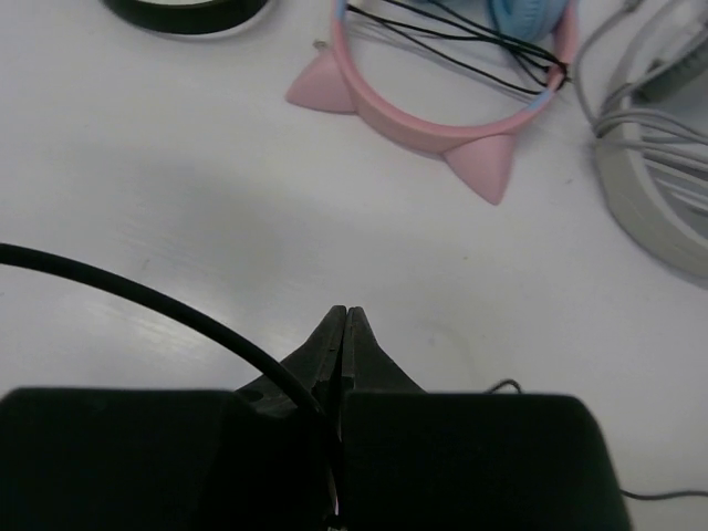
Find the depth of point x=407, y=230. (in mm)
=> 292 millimeters
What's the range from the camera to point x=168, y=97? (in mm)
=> 306 millimeters
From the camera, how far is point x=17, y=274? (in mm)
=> 258 millimeters
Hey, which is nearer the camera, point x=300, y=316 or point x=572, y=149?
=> Point x=300, y=316
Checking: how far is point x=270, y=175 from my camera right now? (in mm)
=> 295 millimeters
